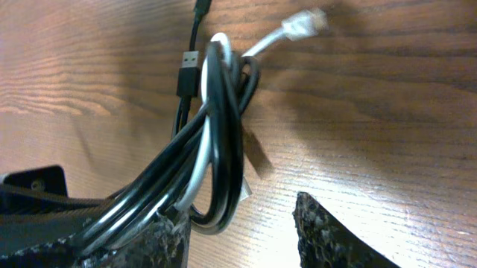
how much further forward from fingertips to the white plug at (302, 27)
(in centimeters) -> 10 centimeters
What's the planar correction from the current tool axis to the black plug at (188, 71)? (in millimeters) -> 38 millimeters left, 36 millimeters up
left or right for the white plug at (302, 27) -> Right
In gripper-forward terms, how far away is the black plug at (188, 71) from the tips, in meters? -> 0.12 meters
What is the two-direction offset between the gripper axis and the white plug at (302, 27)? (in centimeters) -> 4 centimeters right, 7 centimeters up
